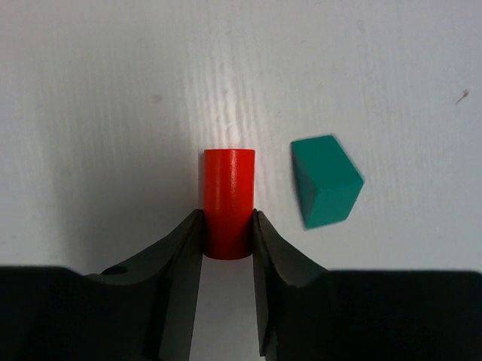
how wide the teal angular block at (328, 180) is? The teal angular block at (328, 180): about 0.032 metres.
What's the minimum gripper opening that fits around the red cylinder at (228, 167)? It's about 0.022 metres across.
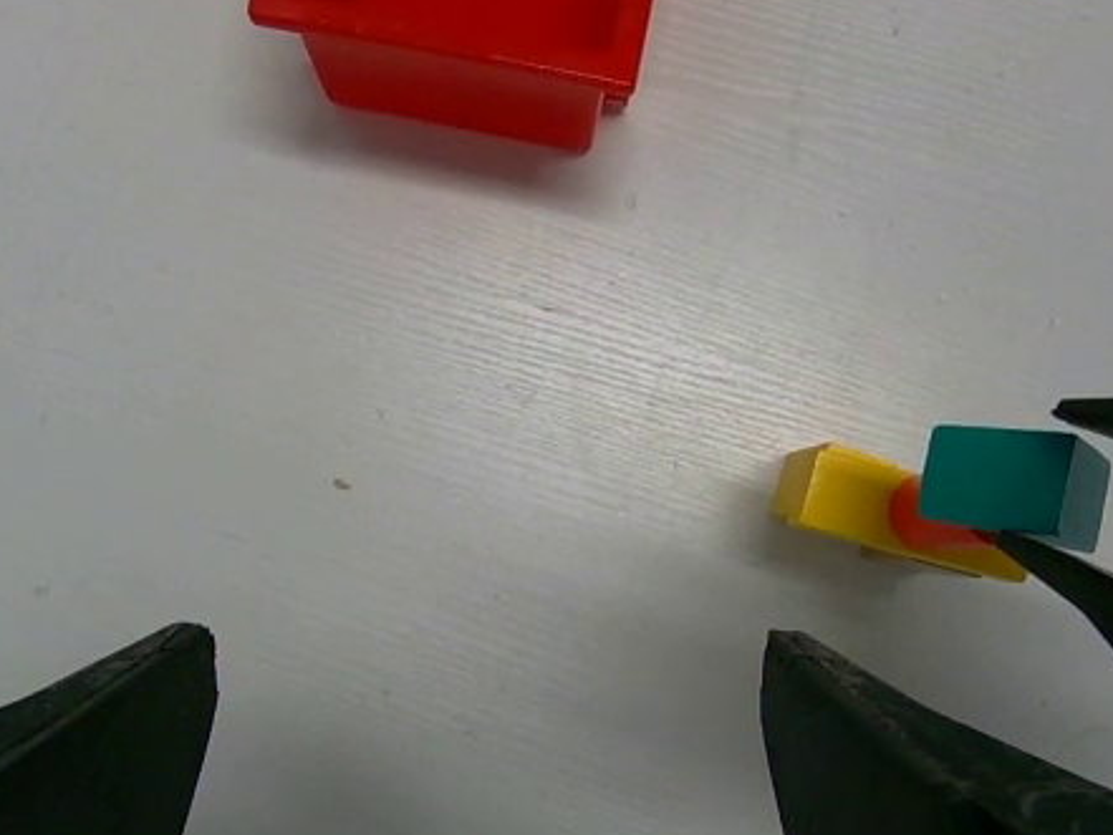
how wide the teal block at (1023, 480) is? The teal block at (1023, 480): about 0.025 metres.
